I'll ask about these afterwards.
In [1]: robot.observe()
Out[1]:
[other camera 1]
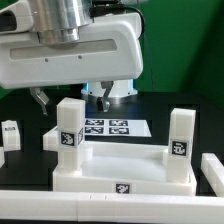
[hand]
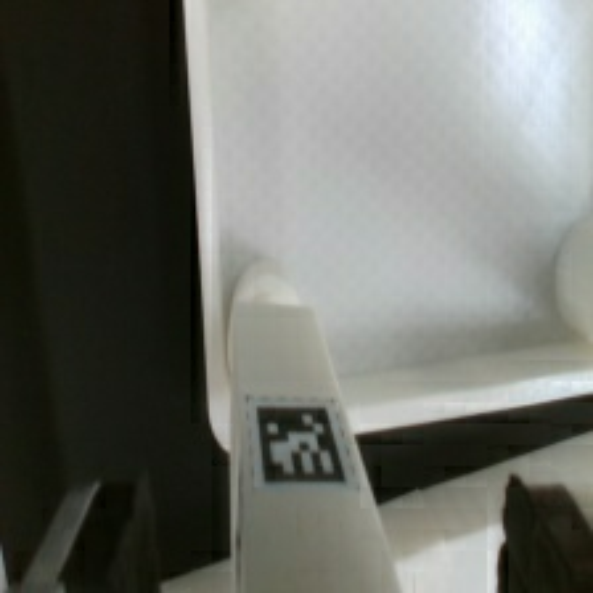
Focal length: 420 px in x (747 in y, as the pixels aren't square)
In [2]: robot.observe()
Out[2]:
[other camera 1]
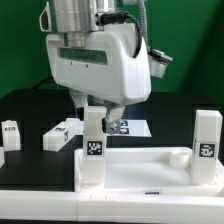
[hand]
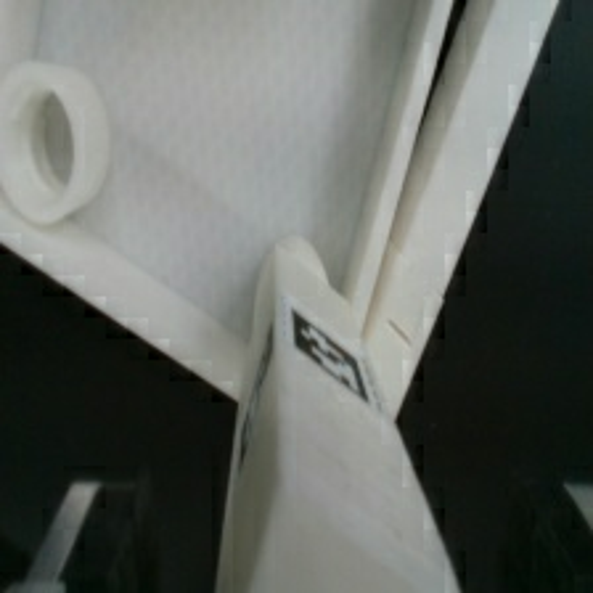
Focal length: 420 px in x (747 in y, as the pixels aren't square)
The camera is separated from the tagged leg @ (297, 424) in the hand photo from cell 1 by 11.2 centimeters.
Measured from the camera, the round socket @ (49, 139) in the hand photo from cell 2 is 17.7 centimeters away.
